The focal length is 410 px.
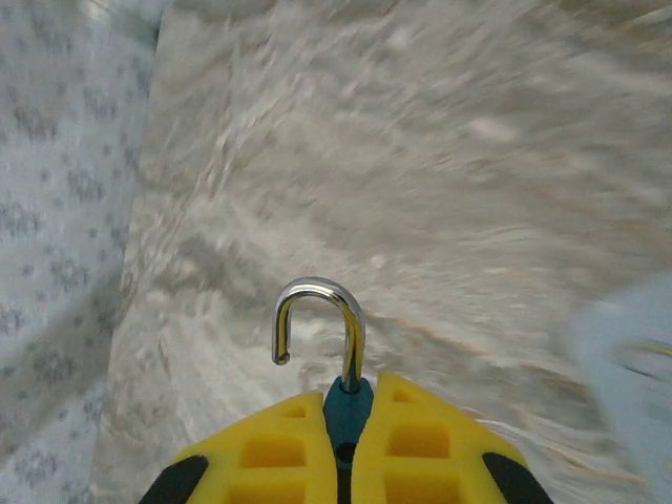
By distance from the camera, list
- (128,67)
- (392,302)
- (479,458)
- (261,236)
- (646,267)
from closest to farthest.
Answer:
(479,458) < (646,267) < (392,302) < (261,236) < (128,67)

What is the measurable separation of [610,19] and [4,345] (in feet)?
2.066

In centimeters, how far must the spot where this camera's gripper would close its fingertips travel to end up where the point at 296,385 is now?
23.6

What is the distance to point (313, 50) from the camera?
0.364 m

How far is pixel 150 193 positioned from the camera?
1.606 feet

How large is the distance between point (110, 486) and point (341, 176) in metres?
0.420

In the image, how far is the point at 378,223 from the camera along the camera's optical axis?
29.7 cm

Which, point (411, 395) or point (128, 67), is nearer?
point (411, 395)

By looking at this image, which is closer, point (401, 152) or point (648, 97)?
point (648, 97)

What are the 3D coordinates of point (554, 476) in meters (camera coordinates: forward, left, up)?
(0.210, -0.113, -0.116)

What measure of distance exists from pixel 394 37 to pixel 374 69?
2.8 centimetres

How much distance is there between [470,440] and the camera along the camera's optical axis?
66 millimetres

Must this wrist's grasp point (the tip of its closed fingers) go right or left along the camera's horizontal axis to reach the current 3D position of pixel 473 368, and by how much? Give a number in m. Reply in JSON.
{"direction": "right", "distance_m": 0.080}

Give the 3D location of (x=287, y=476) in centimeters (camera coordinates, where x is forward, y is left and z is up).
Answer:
(5.9, 0.7, -3.2)

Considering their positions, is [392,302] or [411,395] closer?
[411,395]

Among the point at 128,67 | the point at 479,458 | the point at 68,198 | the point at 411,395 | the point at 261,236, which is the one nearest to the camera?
the point at 479,458

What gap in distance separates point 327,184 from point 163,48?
0.363 metres

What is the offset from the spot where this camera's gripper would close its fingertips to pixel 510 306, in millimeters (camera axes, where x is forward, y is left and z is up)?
(142, -99, 4)

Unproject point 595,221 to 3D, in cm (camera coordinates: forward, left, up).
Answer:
(21.8, -13.8, 1.7)

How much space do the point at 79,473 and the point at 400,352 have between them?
501mm

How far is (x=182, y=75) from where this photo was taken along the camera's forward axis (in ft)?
1.609

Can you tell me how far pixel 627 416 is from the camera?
7.76 inches

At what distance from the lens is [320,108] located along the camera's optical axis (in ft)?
1.141

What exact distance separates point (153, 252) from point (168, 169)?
98 millimetres

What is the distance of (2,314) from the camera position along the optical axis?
0.462m

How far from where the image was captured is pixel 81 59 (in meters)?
0.534

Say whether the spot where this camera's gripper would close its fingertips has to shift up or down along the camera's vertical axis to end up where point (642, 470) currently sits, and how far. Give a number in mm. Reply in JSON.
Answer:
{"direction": "down", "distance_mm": 67}
